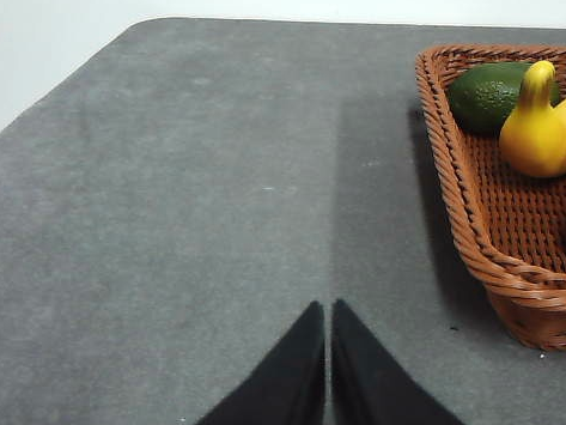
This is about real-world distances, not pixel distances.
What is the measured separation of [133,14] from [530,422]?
0.660 meters

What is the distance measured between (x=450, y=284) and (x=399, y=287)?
1.14 inches

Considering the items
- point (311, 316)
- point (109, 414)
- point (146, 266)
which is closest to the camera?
point (311, 316)

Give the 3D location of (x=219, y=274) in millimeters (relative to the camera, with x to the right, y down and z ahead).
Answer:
(-35, 35, 309)

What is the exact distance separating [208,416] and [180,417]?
0.564ft

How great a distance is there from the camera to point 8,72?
0.768 metres

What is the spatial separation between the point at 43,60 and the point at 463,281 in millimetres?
668

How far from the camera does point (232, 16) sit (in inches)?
27.42

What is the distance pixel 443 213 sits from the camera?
347mm

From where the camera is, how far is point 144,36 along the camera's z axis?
0.667m

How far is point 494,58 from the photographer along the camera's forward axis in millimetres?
424

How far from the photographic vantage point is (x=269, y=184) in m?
0.383

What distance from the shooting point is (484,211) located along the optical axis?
1.090 feet

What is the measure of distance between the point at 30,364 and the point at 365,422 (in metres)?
0.230

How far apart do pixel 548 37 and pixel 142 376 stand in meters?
0.617

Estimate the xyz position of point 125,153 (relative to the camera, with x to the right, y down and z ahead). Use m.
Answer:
(-0.119, -0.045, 0.423)

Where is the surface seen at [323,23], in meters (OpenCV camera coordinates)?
(0.052, -0.246, 0.694)

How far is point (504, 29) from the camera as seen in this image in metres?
0.664

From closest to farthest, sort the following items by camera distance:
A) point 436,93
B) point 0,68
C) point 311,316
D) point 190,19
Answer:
point 311,316 → point 436,93 → point 190,19 → point 0,68

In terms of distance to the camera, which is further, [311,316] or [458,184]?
[458,184]

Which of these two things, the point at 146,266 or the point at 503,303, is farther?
the point at 146,266

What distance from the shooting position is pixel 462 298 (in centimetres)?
28.6

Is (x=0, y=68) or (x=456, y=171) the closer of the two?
(x=456, y=171)
